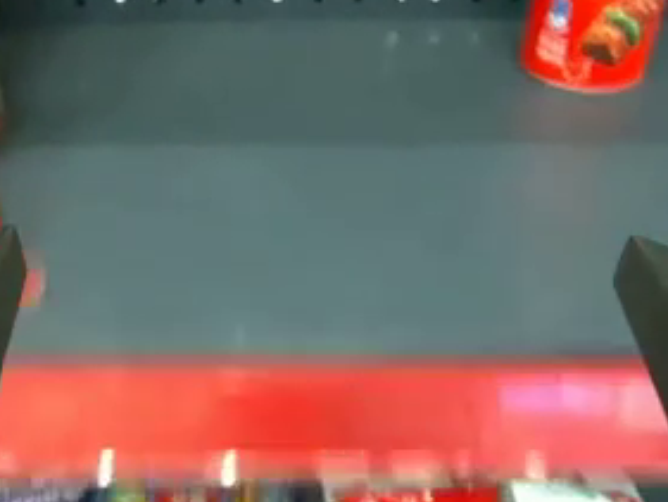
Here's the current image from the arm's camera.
Query: what depth is pixel [86, 158] at
Measure in centimetres. Format: JSON
Result: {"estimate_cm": 37.8}
Query: what depth is pixel [490, 10] at
Measure in centimetres. Format: JSON
Result: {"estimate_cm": 52.5}
Query: what depth is pixel [652, 77] at
Measure in centimetres. Format: JSON
Result: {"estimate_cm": 47.1}
Query: what depth is pixel [519, 29] at
Measure in centimetres. Format: JSON
Result: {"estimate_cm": 51.6}
Query: what depth is pixel [146, 27] at
Measure in centimetres. Format: JSON
Result: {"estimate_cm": 50.4}
Query: what depth is pixel [160, 65] at
Measure in centimetres. Format: JSON
Result: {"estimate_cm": 46.3}
Query: Is pixel [574, 198] more distant from the camera than 50 cm? Format: JSON
Result: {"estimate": false}
Query: What's the spatial distance between pixel [146, 27] and pixel [490, 10]? Measure in centimetres. Format: JSON
Result: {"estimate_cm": 22.1}
